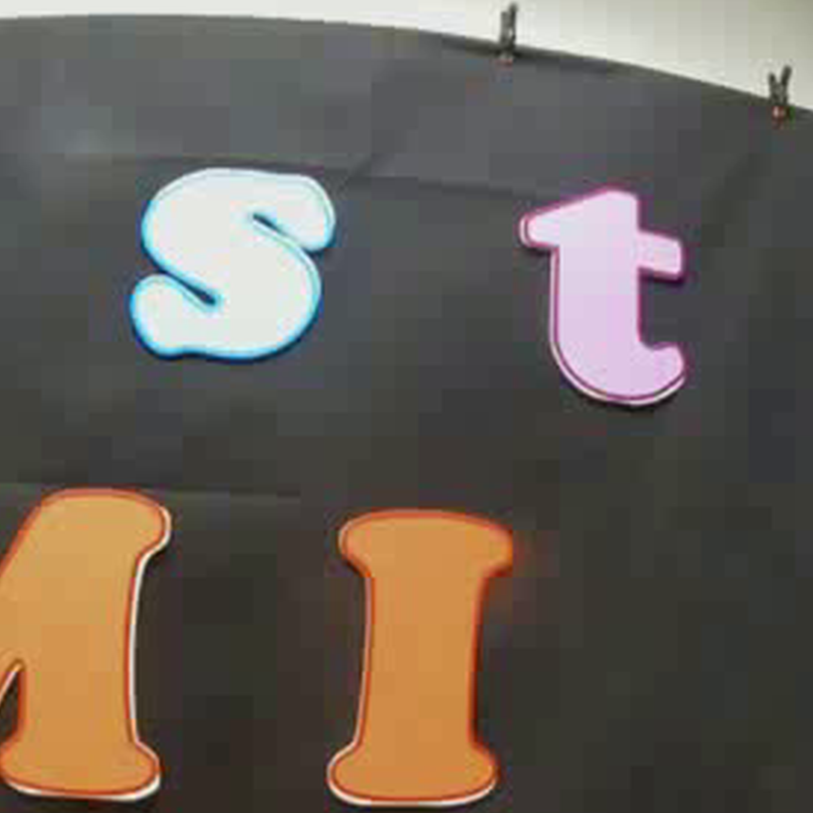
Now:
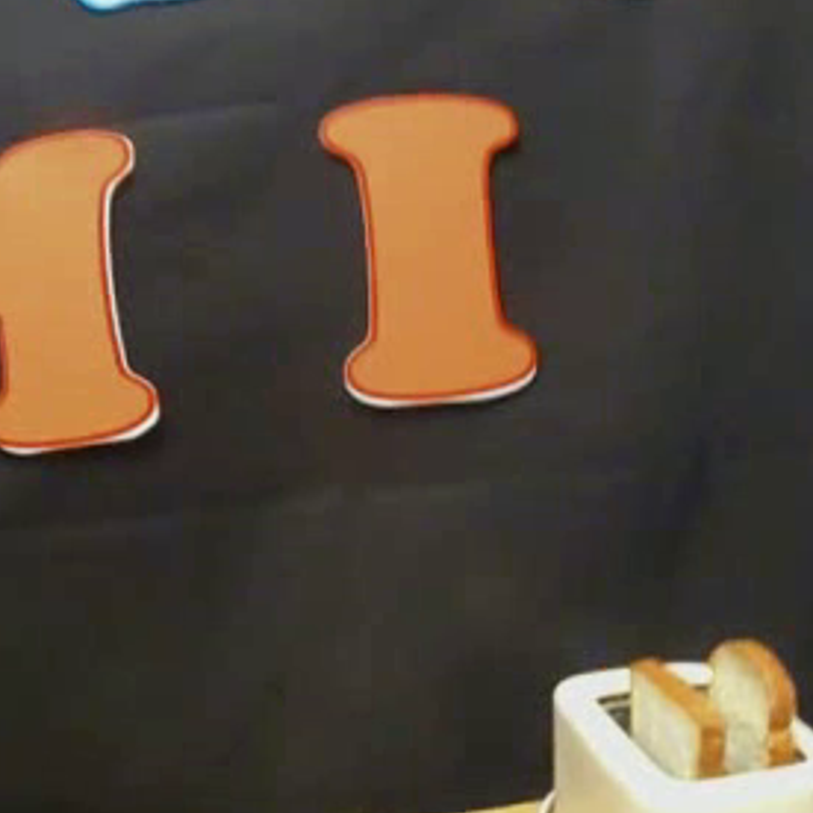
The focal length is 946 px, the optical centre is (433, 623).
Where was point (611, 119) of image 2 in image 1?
[597, 539]
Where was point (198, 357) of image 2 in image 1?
[199, 725]
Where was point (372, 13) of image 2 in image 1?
[405, 400]
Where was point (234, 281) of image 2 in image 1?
[243, 662]
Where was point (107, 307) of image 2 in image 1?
[125, 676]
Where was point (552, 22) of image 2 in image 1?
[563, 430]
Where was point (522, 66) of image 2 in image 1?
[529, 479]
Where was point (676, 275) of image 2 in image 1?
[631, 691]
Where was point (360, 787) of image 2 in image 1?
out of view
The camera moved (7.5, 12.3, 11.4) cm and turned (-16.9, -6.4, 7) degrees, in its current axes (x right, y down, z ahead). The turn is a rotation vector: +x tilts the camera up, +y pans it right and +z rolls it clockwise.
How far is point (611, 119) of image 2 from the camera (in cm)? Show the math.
Match in image 1: (597, 539)
Lens distortion: too large to triangulate
Depth: about 70.7 cm
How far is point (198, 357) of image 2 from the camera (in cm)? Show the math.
Match in image 1: (199, 725)
Lens distortion: too large to triangulate
Depth: about 72.1 cm
